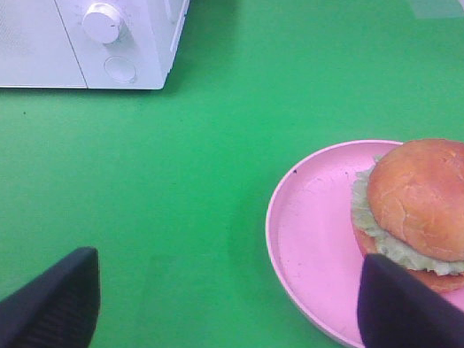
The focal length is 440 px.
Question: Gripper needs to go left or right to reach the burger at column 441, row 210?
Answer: right

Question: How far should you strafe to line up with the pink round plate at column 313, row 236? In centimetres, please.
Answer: 7.7 centimetres to the right

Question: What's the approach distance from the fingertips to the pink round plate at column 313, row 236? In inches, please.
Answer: ~9.7 inches

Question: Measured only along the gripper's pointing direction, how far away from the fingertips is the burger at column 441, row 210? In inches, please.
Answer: ~6.7 inches

